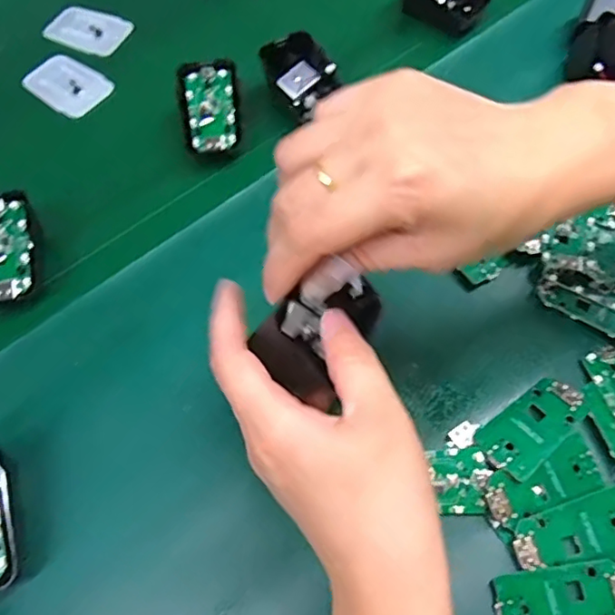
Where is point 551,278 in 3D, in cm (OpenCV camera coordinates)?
(14.7, -1.8, 34.4)

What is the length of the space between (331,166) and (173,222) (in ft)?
0.666

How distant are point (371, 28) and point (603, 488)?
0.536 meters

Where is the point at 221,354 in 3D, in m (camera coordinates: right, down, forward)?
(-0.034, 0.019, 0.227)

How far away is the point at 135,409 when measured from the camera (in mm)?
318

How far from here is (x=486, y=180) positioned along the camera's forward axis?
193 mm

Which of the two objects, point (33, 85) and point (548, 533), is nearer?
point (548, 533)

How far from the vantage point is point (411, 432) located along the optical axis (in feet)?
0.679

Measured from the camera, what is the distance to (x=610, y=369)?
12.49 inches

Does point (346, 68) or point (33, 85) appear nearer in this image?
point (33, 85)

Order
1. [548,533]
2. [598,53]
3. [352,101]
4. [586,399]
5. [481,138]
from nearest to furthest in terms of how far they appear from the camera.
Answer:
[481,138] < [352,101] < [548,533] < [586,399] < [598,53]

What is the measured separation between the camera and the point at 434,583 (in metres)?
0.189

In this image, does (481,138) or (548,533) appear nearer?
(481,138)

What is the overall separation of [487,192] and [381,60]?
1.705 feet

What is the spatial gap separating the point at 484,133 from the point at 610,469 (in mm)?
201

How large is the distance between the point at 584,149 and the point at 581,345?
157 millimetres

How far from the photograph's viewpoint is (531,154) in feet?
0.654

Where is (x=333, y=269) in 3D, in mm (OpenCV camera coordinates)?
(10, -15, 231)

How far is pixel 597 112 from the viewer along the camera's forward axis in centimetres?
20.8

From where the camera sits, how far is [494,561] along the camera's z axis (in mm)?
280

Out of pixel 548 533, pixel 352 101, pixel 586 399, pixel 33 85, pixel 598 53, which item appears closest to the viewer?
pixel 352 101

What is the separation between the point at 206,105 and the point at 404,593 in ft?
1.097

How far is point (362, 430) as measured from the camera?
0.661 feet
